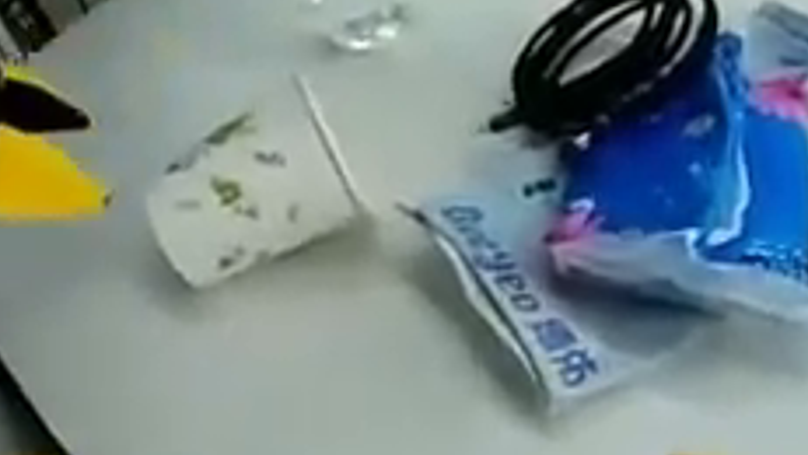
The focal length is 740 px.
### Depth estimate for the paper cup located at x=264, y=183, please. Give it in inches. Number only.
11.0

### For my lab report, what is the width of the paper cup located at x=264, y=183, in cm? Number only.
5.4

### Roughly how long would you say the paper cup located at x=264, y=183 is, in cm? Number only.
8.0

